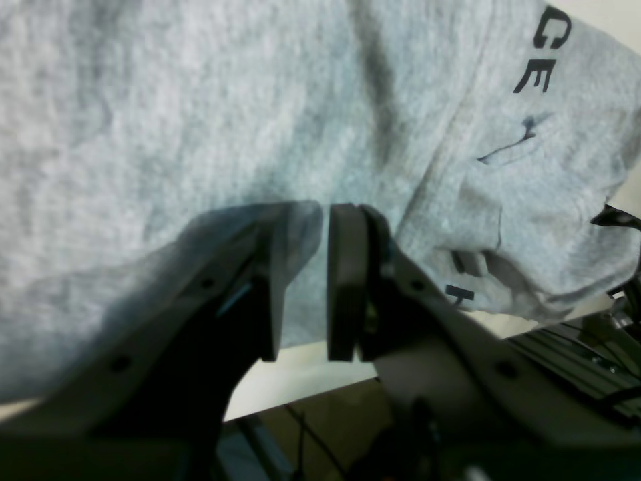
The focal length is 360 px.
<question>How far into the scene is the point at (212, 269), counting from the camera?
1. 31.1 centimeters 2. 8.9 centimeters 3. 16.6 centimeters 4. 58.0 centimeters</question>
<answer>2.</answer>
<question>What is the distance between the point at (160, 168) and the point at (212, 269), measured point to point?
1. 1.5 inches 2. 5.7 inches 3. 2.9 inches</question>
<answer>1.</answer>
